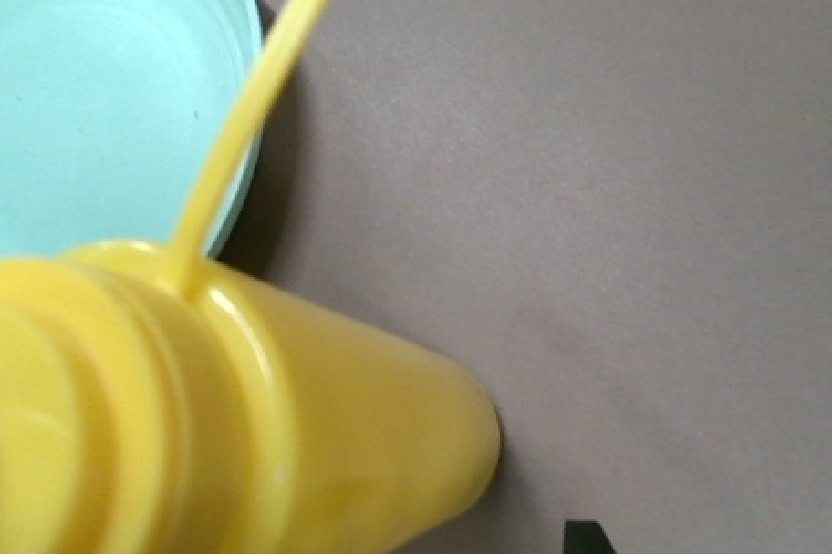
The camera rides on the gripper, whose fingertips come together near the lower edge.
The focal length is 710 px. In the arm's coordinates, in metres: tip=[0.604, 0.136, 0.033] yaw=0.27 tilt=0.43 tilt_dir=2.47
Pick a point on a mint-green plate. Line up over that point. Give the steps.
Mint-green plate: at (37, 62)
Spot straight below the gripper: (404, 520)
Gap right in the picture ≈ -0.141 m
Gap up in the picture ≈ 0.163 m
Picture right, in the arm's axes = (cos(yaw), sin(yaw)) = (cos(0.27), sin(0.27)) = (0.964, 0.267)
Picture up, in the arm's axes = (-sin(yaw), cos(yaw)) = (-0.267, 0.964)
Move = gap right · picture right + gap up · picture up = -0.141 · (0.964, 0.267) + 0.163 · (-0.267, 0.964) = (-0.179, 0.119) m
Goal = tip + move = (0.604, 0.136) + (-0.179, 0.119) = (0.425, 0.255) m
Length of the move = √((-0.179)² + 0.119²) = 0.215 m
Already lined up (within 0.02 m)? 0.215 ≥ 0.02, so no
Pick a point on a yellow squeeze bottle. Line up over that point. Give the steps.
Yellow squeeze bottle: at (115, 449)
Spot straight below the gripper: (404, 520)
Gap right in the picture ≈ 0.017 m, ignoring height (the point only appears left of the landing spot because of the viewpoint)
Gap up in the picture ≈ 0.020 m
Picture right, in the arm's axes = (cos(yaw), sin(yaw)) = (cos(0.27), sin(0.27)) = (0.964, 0.267)
Picture up, in the arm's axes = (-sin(yaw), cos(yaw)) = (-0.267, 0.964)
Move = gap right · picture right + gap up · picture up = 0.017 · (0.964, 0.267) + 0.020 · (-0.267, 0.964) = (0.011, 0.024) m
Goal = tip + move = (0.604, 0.136) + (0.011, 0.024) = (0.615, 0.160) m
Length of the move = √(0.011² + 0.024²) = 0.026 m
Already lined up (within 0.02 m)? 0.026 ≥ 0.02, so no
